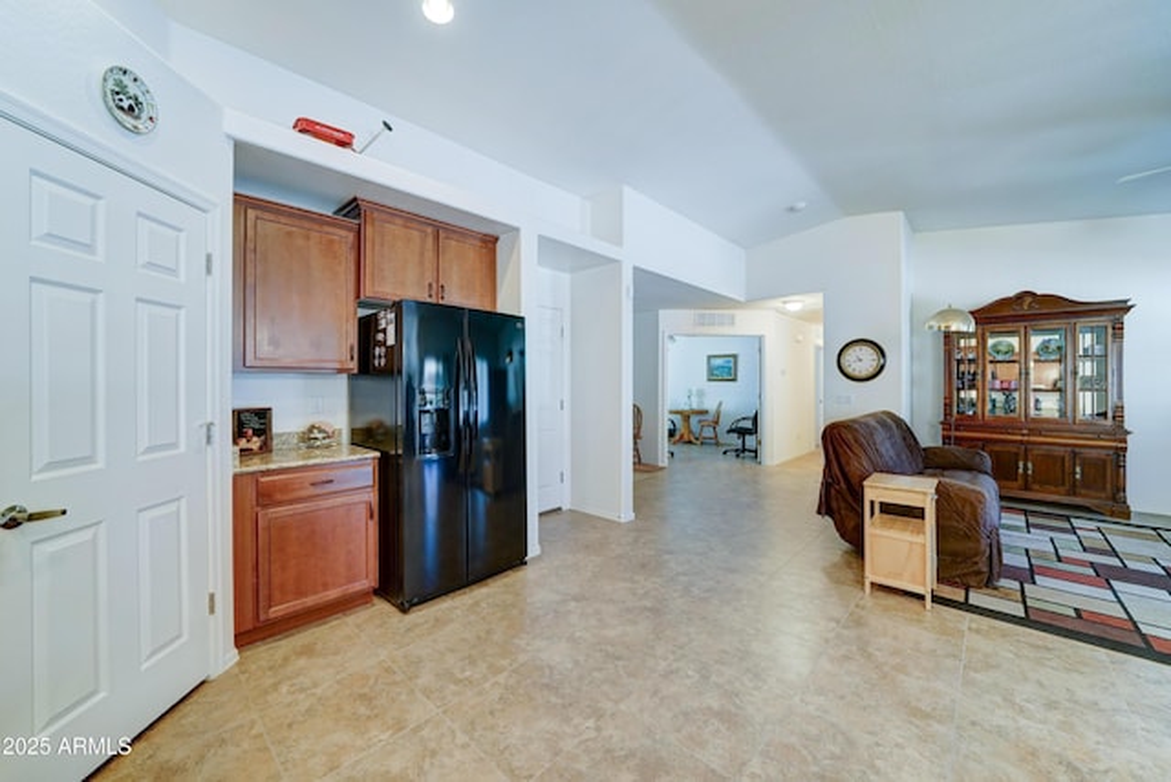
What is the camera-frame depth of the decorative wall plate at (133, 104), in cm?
162.4
